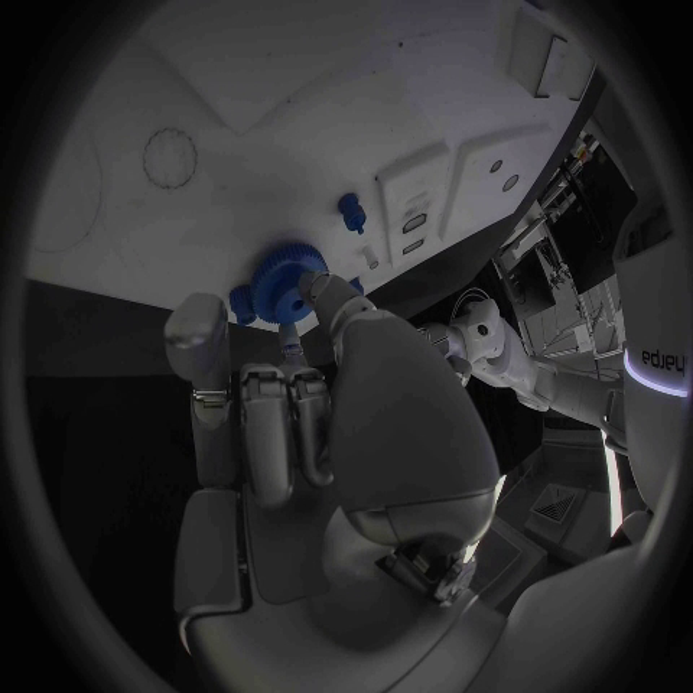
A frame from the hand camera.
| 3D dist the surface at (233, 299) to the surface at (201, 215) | 6.6 centimetres. |
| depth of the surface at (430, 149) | 9.1 centimetres. |
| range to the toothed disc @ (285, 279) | 13.0 centimetres. |
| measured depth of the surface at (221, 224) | 8.5 centimetres. |
